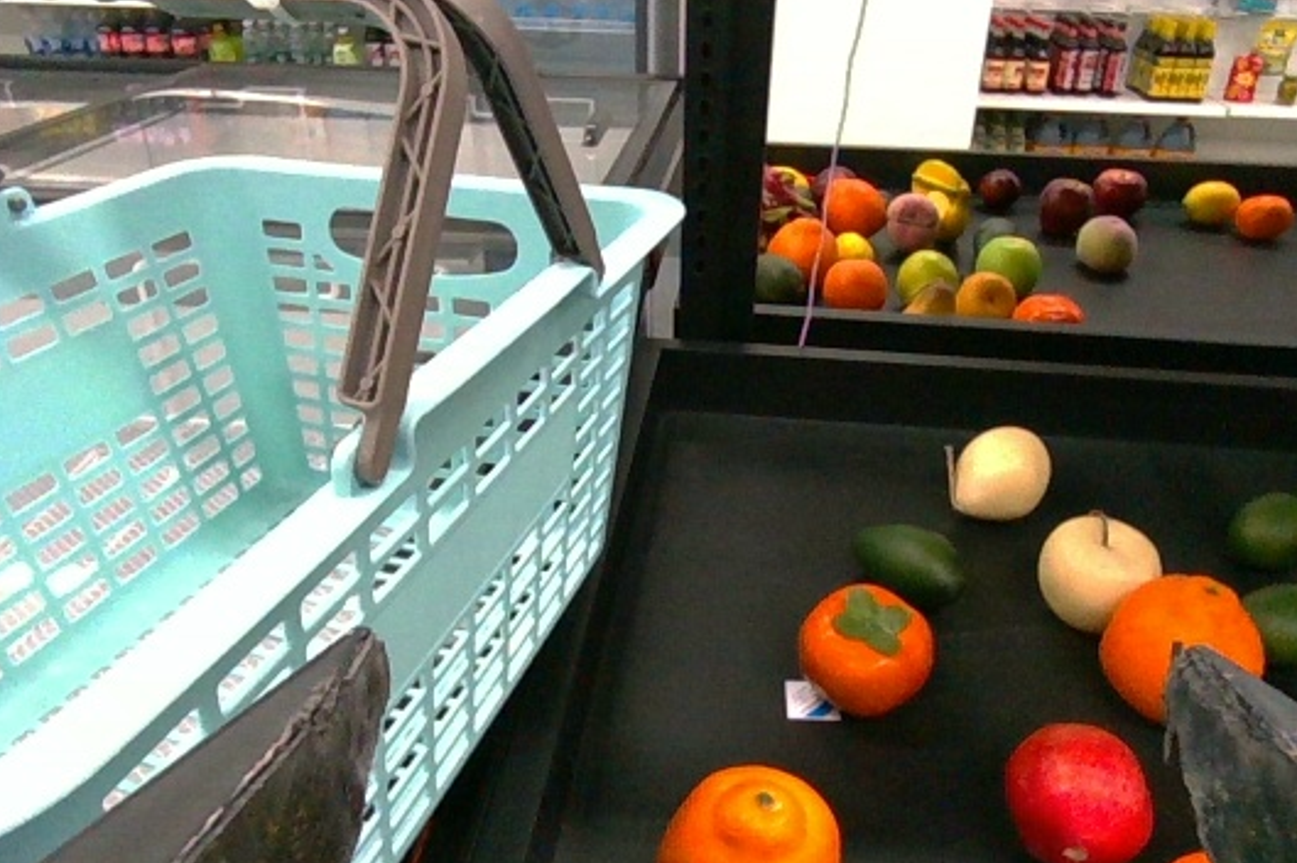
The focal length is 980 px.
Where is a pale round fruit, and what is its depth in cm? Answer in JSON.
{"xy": [1001, 471], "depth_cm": 80.7}
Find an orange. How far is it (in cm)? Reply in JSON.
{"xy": [751, 844], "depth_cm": 45.7}
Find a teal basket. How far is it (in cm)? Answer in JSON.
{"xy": [145, 533], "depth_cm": 48.7}
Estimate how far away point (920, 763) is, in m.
0.597
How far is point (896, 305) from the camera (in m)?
1.197
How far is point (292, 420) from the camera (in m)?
0.551
